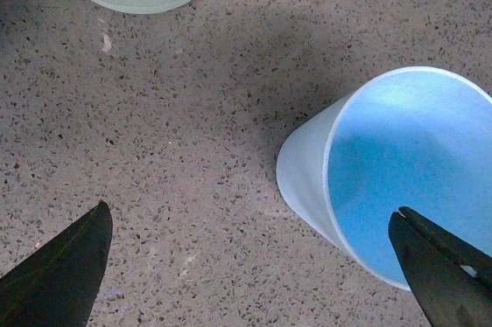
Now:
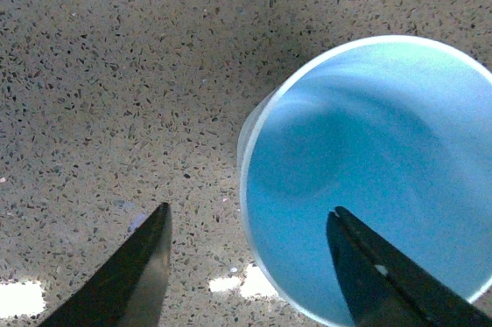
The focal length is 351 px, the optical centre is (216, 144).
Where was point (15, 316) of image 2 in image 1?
out of view
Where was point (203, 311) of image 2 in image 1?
out of view
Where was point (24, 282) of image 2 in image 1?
out of view
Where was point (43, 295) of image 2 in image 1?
out of view
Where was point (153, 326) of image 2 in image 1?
on the gripper
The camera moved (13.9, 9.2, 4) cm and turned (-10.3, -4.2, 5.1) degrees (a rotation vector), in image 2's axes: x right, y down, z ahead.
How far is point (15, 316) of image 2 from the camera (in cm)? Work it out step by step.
Same point in image 1: out of view, so can't triangulate
Depth by eye ~ 17.0 cm
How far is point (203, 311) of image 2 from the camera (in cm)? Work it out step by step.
Same point in image 1: out of view, so can't triangulate
Depth by eye ~ 17.7 cm
